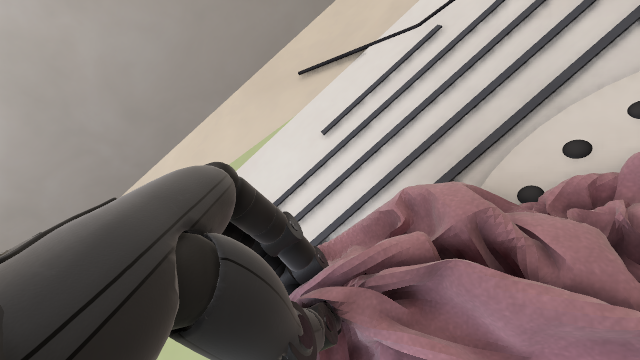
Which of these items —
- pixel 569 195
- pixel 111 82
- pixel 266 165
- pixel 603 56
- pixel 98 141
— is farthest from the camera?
pixel 98 141

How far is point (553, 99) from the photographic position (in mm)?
246

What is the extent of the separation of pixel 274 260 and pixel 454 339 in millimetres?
96

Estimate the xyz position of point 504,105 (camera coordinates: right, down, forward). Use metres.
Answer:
(0.155, -0.063, 0.267)

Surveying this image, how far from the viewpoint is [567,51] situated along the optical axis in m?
0.262

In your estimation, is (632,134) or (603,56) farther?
(603,56)

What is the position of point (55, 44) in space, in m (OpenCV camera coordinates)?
(-0.936, -0.480, 1.124)

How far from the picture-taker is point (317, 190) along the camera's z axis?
1.119ft

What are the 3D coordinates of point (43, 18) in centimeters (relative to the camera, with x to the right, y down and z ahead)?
(-93.5, -54.6, 107.4)

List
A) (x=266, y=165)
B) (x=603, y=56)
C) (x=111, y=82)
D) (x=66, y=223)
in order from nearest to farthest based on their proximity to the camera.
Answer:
1. (x=66, y=223)
2. (x=603, y=56)
3. (x=266, y=165)
4. (x=111, y=82)

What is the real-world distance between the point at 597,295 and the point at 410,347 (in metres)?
0.076

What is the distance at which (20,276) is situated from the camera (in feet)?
0.178

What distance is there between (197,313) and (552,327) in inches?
4.96

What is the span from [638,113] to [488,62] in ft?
0.441

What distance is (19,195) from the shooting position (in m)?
1.375

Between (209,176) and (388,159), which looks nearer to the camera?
(209,176)

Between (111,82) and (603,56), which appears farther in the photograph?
(111,82)

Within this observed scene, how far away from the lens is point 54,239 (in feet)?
0.215

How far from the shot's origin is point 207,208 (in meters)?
0.099

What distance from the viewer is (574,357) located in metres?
0.123

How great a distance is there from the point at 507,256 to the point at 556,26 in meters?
0.240

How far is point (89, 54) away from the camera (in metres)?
1.173

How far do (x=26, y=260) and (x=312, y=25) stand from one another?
0.636 meters
